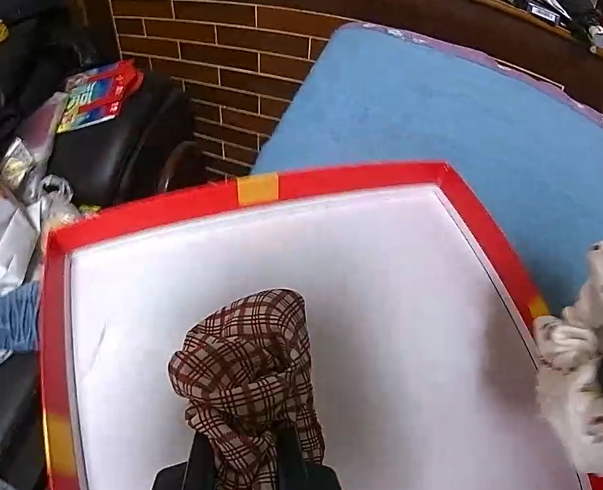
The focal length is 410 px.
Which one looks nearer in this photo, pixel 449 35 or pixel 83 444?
pixel 83 444

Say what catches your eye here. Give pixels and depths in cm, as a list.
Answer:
- plaid scrunchie [250, 388]: 10.6 cm
- red box [385, 179]: 26.9 cm

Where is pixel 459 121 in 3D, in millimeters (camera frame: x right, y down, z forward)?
(164, -132, 394)

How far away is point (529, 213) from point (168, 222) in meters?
0.287

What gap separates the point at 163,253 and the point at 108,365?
7.3cm

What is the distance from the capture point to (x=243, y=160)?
102.1cm

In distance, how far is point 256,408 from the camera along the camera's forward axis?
0.105 meters

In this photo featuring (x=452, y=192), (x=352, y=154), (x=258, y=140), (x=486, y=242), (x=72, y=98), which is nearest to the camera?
(x=486, y=242)

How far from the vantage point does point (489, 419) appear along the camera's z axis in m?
0.187

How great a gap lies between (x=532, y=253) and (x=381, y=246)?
138 millimetres

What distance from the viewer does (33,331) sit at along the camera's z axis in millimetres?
527

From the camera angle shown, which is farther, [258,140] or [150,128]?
[258,140]

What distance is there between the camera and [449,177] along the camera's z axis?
27.3 centimetres

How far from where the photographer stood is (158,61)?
884 millimetres

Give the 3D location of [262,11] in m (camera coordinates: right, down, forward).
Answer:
(-0.058, -0.456, 0.707)

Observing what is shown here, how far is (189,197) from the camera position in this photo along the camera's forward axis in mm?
231

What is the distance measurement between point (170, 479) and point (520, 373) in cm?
19.8

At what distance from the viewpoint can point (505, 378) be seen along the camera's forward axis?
202 mm
